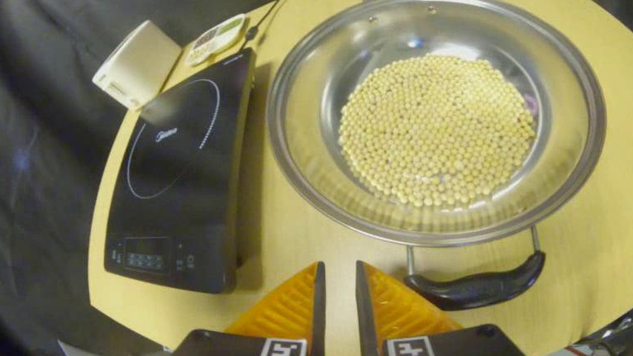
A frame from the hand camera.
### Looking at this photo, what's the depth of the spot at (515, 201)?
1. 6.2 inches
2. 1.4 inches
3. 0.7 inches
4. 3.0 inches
1. 6.2 inches

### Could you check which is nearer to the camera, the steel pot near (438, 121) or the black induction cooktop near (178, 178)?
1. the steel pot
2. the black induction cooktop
1. the steel pot

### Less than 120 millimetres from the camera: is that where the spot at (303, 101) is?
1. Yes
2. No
2. No

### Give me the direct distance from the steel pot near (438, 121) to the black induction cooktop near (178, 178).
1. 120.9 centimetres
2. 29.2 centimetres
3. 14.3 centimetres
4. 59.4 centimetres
2. 29.2 centimetres

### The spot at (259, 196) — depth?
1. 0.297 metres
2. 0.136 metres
1. 0.297 metres

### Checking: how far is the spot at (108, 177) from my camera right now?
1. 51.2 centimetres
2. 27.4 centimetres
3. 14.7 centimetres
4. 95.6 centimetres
1. 51.2 centimetres

